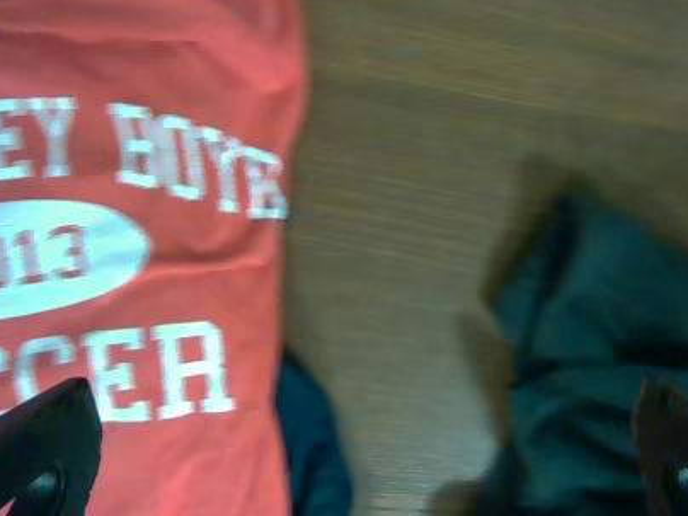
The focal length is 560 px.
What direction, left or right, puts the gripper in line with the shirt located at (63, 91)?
left
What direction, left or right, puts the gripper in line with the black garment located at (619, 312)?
right
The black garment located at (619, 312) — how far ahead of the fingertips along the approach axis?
199 millimeters
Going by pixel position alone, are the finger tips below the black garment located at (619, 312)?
yes
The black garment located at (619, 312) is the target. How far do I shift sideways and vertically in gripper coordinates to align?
right by 150 millimeters; down by 128 millimeters
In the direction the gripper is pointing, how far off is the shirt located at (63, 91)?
206 millimeters
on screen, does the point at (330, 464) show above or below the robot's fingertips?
below
